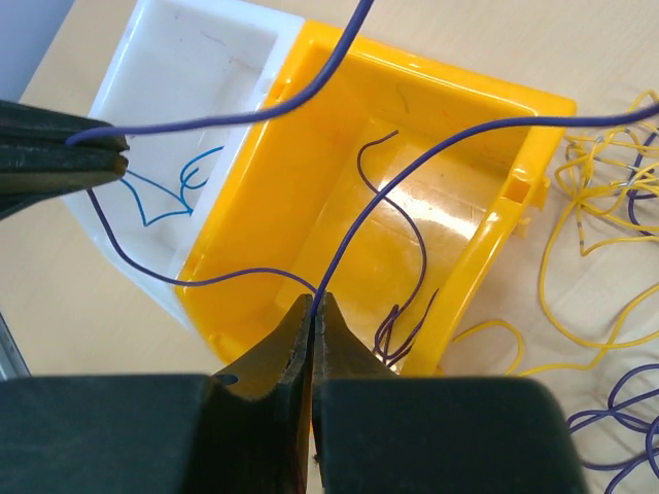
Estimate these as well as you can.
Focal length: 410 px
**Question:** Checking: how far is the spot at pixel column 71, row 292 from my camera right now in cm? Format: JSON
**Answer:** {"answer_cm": 35.8}

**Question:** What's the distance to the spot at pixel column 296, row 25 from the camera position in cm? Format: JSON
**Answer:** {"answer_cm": 18.3}

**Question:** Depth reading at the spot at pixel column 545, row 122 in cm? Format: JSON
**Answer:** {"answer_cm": 13.4}

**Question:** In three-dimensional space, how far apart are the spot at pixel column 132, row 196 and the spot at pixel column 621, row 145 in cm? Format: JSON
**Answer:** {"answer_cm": 28.1}

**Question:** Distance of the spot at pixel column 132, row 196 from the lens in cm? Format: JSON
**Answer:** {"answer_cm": 26.9}

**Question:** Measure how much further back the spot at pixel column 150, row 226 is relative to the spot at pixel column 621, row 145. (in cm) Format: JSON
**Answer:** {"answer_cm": 8.7}

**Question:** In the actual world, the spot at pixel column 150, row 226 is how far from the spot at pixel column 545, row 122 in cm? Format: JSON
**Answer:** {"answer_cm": 24.3}

